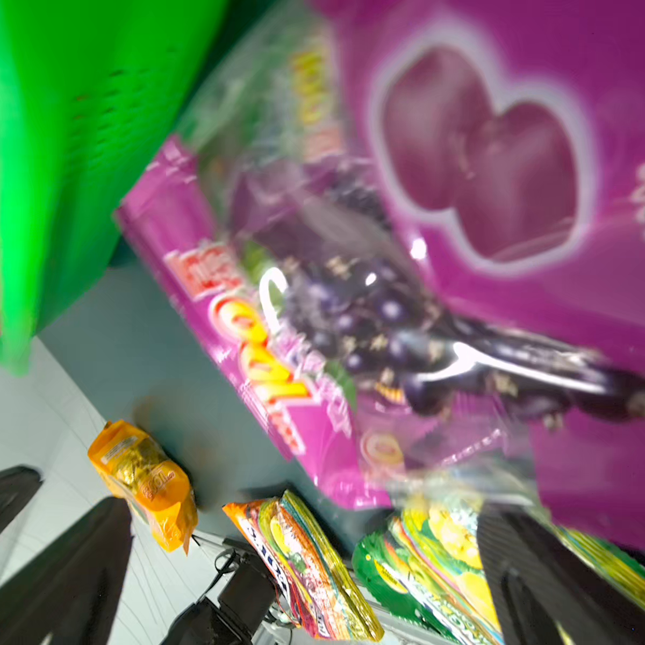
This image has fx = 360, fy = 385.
**Question:** The purple bag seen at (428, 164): how far in front of the fingers, along the direction the hand points?
**Answer:** 0.6 inches

**Question:** left or right to line up w/ the purple bag?
**Answer:** right

**Question:** Determine the vertical component, in the gripper camera image, of the purple bag's offset from the gripper's pointing line.
**Answer:** up: 3.2 inches

